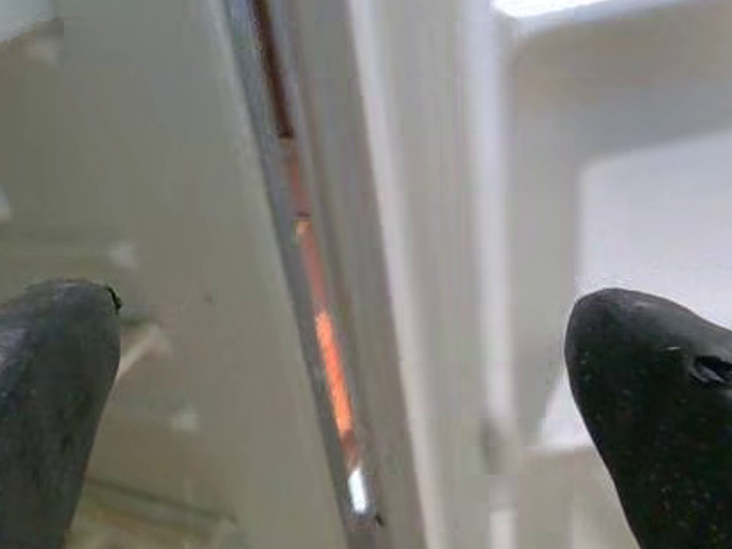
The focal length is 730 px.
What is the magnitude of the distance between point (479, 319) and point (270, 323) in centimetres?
14.9

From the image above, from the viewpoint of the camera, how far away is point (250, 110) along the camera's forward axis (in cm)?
31.2

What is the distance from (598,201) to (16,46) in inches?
10.95

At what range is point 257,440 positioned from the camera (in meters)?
0.443

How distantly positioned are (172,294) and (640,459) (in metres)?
0.335

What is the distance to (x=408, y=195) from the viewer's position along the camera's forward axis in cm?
29.3

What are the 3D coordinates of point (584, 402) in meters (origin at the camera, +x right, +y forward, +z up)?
(0.030, 0.102, -0.018)

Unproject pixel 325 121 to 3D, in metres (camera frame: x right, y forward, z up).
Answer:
(-0.018, 0.300, 0.064)

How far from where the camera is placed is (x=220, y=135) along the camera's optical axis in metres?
0.321

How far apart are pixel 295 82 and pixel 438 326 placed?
4.80 inches

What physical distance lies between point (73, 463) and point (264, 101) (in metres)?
0.247

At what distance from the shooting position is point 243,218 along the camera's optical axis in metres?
0.346

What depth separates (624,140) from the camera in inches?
12.41

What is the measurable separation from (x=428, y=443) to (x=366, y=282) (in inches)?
4.11

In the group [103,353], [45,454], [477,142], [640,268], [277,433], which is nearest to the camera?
[45,454]

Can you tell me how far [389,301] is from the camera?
0.340 m

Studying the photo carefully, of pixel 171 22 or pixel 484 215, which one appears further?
pixel 171 22

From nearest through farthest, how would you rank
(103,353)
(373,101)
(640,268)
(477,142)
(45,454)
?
(45,454) < (103,353) < (477,142) < (373,101) < (640,268)

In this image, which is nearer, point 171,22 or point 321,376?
point 171,22

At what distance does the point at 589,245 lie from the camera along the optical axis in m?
0.341

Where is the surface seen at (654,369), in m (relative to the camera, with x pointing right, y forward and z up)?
(0.032, 0.082, -0.011)

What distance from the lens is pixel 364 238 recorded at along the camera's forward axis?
327mm
